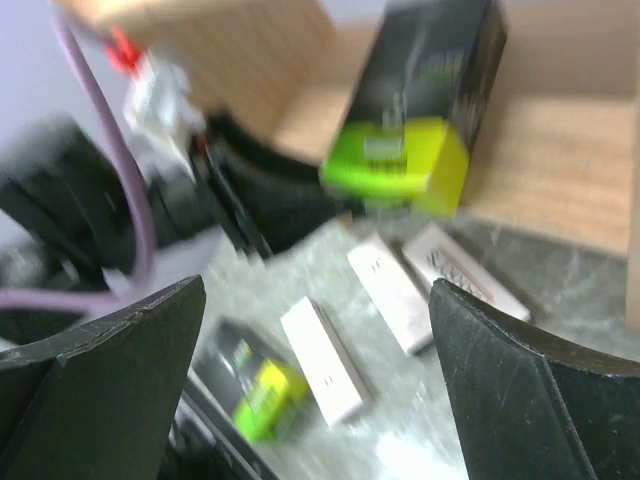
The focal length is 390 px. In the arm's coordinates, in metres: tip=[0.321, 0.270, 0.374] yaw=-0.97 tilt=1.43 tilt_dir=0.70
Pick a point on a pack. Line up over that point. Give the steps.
Pack: at (420, 110)
Going straight down, the gripper lands at: (518, 398)
Error right in the image ≈ 0.025 m, after correcting for the viewing angle (in raw pixels, the point is left of the landing spot)
Error up in the image ≈ 0.162 m
Image right, in the arm's axes = (cos(yaw), sin(yaw)) = (cos(-0.97), sin(-0.97)) = (0.565, -0.825)
Image up, in the arm's axes = (-sin(yaw), cos(yaw)) = (0.825, 0.565)
Move = error right · image right + error up · image up = 0.025 · (0.565, -0.825) + 0.162 · (0.825, 0.565) = (0.148, 0.071) m
Goal = tip + move = (0.321, 0.270) + (0.148, 0.071) = (0.469, 0.341) m
Length of the move = √(0.148² + 0.071²) = 0.164 m
Lined up before moving (within 0.02 m)? 0.164 ≥ 0.02, so no
